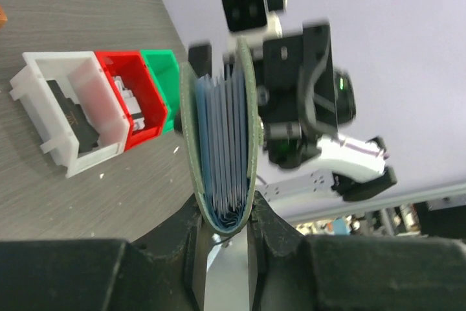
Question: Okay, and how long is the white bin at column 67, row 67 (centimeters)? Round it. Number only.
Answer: 18

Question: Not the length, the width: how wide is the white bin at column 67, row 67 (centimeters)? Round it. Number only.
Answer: 13

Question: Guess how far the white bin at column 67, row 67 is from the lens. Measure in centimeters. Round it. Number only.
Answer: 47

